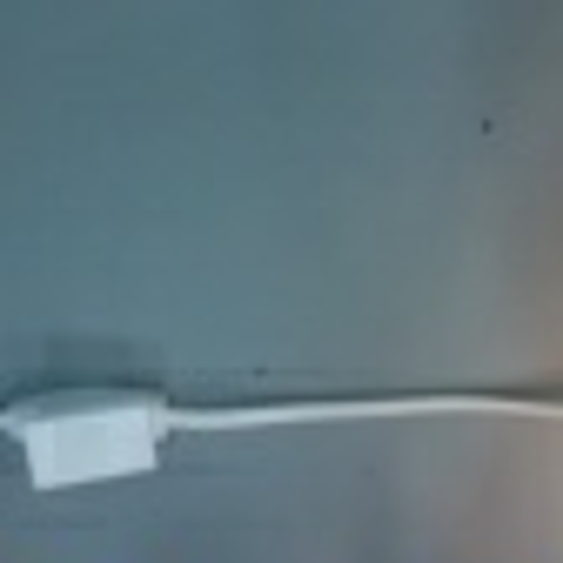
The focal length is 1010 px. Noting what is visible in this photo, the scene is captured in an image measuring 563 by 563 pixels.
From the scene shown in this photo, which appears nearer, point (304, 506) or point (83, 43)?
point (83, 43)

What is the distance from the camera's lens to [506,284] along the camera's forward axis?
368 mm

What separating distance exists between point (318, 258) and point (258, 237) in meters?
0.023

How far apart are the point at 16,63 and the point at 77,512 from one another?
181mm

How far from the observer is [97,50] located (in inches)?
13.05

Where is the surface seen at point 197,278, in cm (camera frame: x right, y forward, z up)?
(-3.0, 36.8, 0.1)

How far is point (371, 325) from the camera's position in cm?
37.6

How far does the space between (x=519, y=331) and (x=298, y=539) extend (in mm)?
129

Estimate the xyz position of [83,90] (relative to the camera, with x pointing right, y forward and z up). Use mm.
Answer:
(-64, 338, 62)

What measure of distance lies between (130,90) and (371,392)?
0.143 metres

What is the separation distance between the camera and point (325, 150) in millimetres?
346

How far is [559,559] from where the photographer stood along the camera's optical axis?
16.78 inches

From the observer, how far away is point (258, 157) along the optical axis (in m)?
0.347

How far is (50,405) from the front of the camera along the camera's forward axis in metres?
0.376

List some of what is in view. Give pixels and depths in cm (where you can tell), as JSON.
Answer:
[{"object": "white cable", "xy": [398, 412]}, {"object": "small white connector block", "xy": [83, 439], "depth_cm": 37.2}]

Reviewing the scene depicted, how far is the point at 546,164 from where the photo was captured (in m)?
0.347
